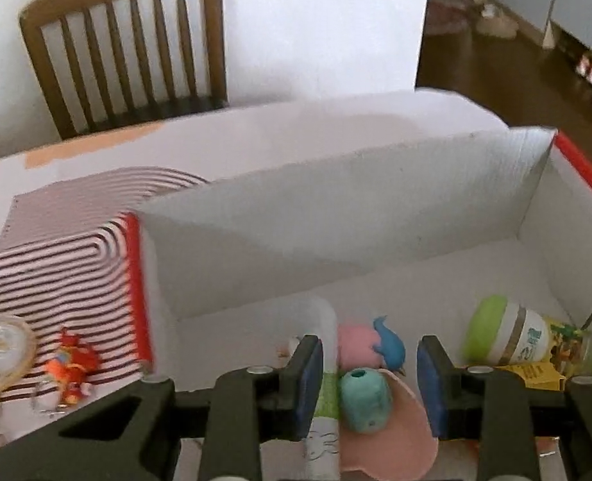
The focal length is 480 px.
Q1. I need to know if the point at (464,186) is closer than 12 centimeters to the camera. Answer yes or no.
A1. No.

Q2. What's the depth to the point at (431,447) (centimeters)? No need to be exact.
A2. Somewhere near 24 centimeters.

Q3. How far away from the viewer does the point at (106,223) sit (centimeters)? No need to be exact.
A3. 37 centimeters or so.

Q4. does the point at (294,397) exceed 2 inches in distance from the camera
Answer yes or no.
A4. Yes.

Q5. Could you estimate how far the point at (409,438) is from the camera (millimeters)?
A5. 251 millimeters, roughly.

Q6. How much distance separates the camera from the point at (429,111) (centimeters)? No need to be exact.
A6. Looks like 48 centimeters.

